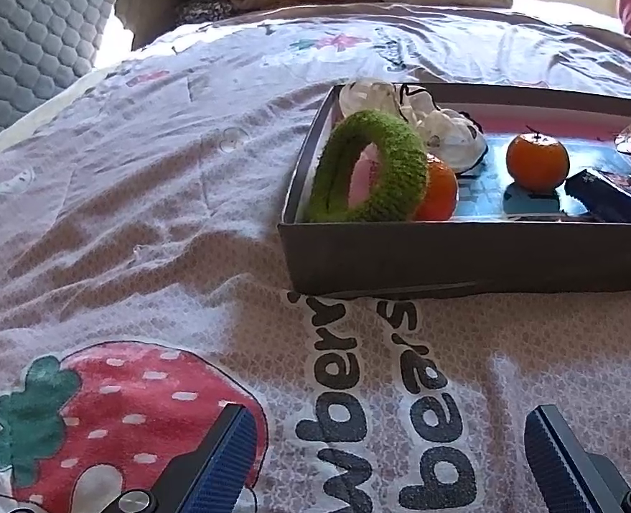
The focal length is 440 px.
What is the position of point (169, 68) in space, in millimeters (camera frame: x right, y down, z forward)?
(-224, -275, 590)

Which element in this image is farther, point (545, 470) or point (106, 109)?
point (106, 109)

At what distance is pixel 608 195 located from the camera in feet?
0.604

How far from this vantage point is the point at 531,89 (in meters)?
0.332

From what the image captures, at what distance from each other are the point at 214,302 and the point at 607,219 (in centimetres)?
19.5

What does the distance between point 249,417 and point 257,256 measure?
4.42 inches

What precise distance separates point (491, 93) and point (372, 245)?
0.816 feet

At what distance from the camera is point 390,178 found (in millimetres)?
176

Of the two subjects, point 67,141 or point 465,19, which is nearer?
point 67,141

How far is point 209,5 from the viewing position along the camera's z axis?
1.156 meters

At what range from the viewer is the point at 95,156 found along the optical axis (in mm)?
363

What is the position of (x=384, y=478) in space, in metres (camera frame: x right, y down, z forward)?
(0.019, 0.066, 0.118)

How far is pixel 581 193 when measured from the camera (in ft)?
0.673

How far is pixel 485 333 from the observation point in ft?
0.519

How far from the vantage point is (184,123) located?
0.390 metres

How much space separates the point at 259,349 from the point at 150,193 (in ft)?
0.542

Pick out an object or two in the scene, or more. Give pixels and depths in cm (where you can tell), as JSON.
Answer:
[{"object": "shallow grey box", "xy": [546, 261], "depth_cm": 16.6}, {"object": "green knitted ring", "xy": [370, 172]}, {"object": "strawberry-print bedspread", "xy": [115, 247], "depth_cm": 24.1}]

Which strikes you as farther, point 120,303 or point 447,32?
point 447,32
